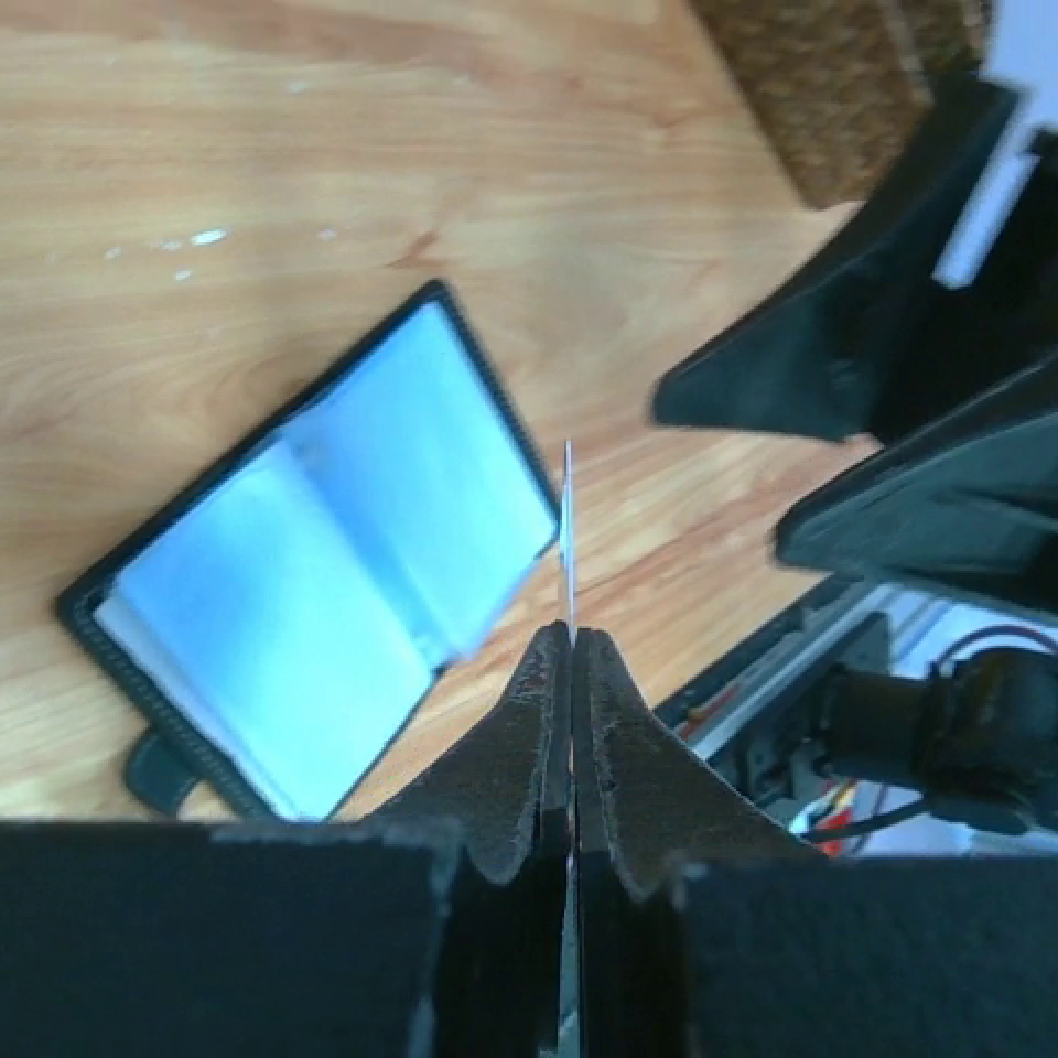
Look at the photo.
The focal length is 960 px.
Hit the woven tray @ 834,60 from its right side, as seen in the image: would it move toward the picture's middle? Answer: yes
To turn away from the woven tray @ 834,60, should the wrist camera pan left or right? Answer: left
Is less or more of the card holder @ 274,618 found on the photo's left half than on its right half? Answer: more
